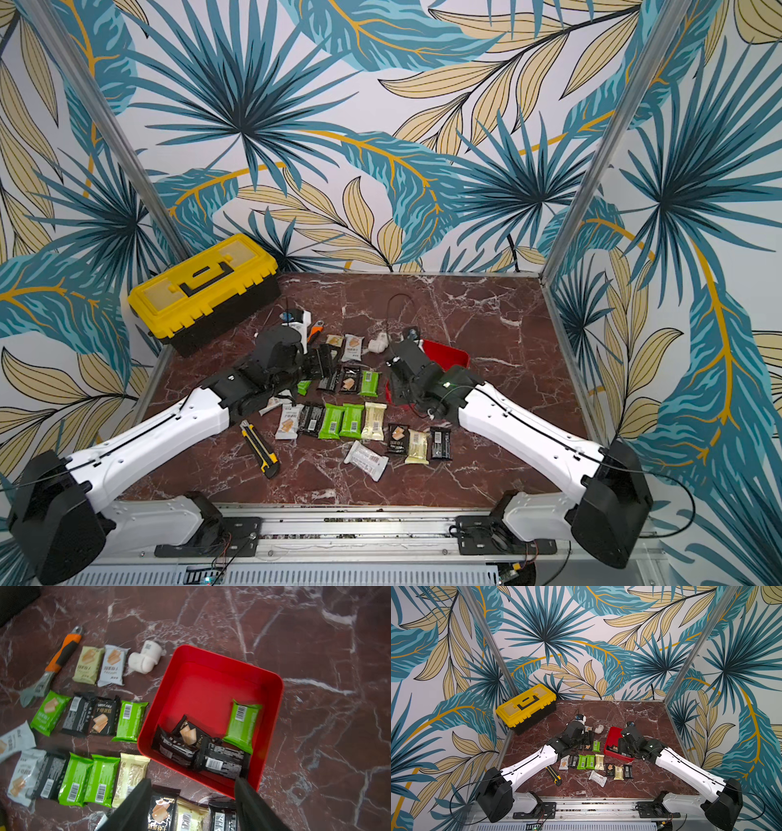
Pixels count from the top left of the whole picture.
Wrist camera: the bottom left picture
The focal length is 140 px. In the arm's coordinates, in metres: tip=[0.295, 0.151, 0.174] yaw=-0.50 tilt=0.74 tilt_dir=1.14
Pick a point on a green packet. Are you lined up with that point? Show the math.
Green packet: at (243, 726)
Where the gripper would land, going straight down: (198, 764)
Error right in the picture ~ 0.080 m
Error up in the picture ~ 0.058 m
Picture right, in the arm's axes = (cos(yaw), sin(yaw)) = (cos(-0.50), sin(-0.50)) = (0.878, -0.479)
Picture up, in the arm's axes = (-sin(yaw), cos(yaw)) = (0.479, 0.878)
Move = error right * picture right + error up * picture up = 0.080 * (0.878, -0.479) + 0.058 * (0.479, 0.878) = (0.098, 0.013) m
New position = tip + move = (0.295, 0.151) + (0.098, 0.013) = (0.393, 0.164) m
Distance to move = sqrt(0.098**2 + 0.013**2) = 0.099 m
Lined up (within 0.02 m)? 0.099 >= 0.02, so no
